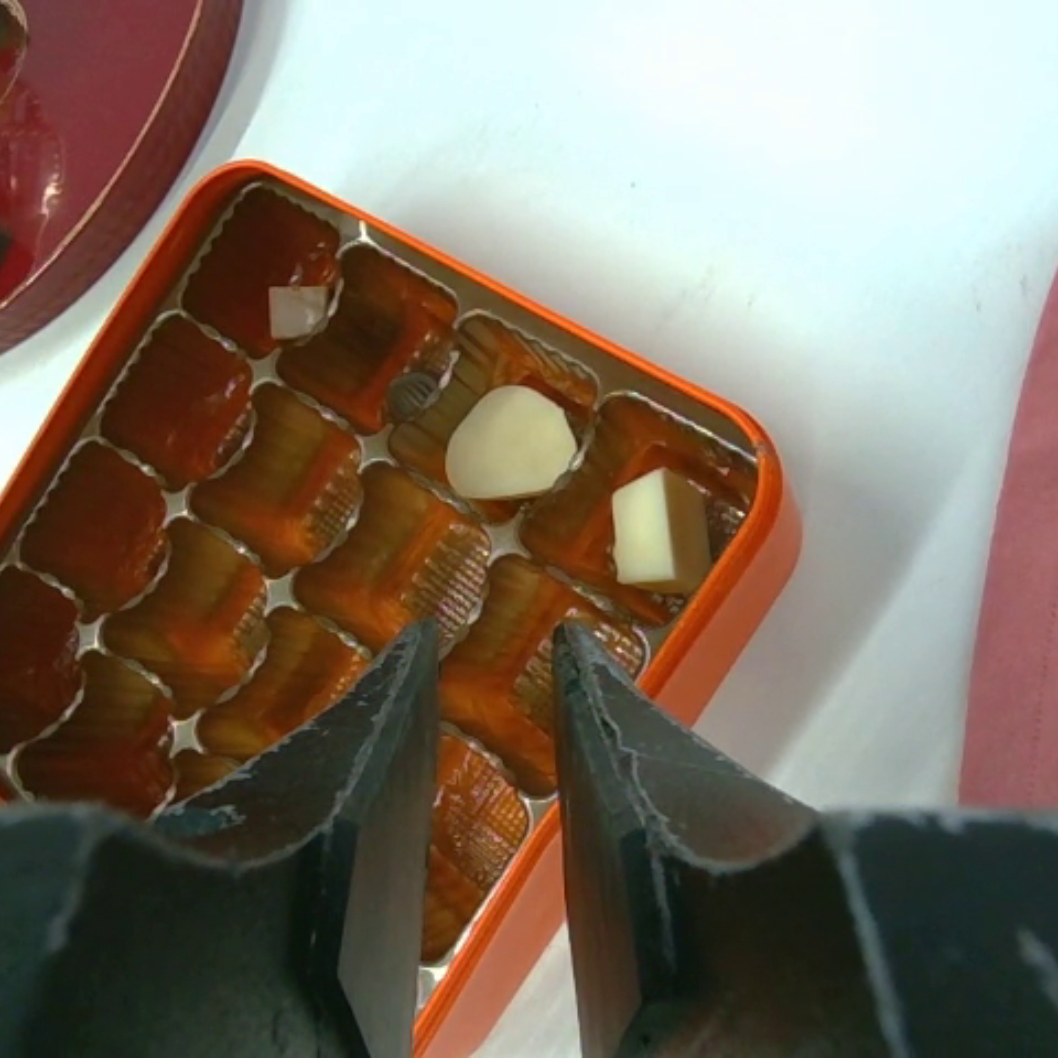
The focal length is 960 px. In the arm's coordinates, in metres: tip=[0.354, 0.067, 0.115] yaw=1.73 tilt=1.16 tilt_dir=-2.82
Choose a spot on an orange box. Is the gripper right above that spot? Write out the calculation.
Orange box: at (303, 505)
Going straight down, the gripper lands at: (643, 690)
Error right in the picture ≈ -0.096 m
Error up in the picture ≈ 0.055 m
Picture right, in the arm's axes = (cos(yaw), sin(yaw)) = (cos(1.73), sin(1.73)) = (-0.159, 0.987)
Picture up, in the arm's axes = (-sin(yaw), cos(yaw)) = (-0.987, -0.159)
Move = error right · picture right + error up · picture up = -0.096 · (-0.159, 0.987) + 0.055 · (-0.987, -0.159) = (-0.039, -0.103) m
Goal = tip + move = (0.354, 0.067) + (-0.039, -0.103) = (0.315, -0.036) m
Distance to move = √((-0.039)² + (-0.103)²) = 0.110 m
Lined up (within 0.02 m)? 0.110 ≥ 0.02, so no
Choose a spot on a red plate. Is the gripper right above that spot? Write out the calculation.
Red plate: at (82, 131)
Going straight down, the gripper lands at: (643, 690)
Error right in the picture ≈ -0.212 m
Error up in the picture ≈ 0.220 m
Picture right, in the arm's axes = (cos(yaw), sin(yaw)) = (cos(1.73), sin(1.73)) = (-0.159, 0.987)
Picture up, in the arm's axes = (-sin(yaw), cos(yaw)) = (-0.987, -0.159)
Move = error right · picture right + error up · picture up = -0.212 · (-0.159, 0.987) + 0.220 · (-0.987, -0.159) = (-0.183, -0.244) m
Goal = tip + move = (0.354, 0.067) + (-0.183, -0.244) = (0.171, -0.177) m
Distance to move = √((-0.183)² + (-0.244)²) = 0.305 m
Lined up (within 0.02 m)? 0.305 ≥ 0.02, so no
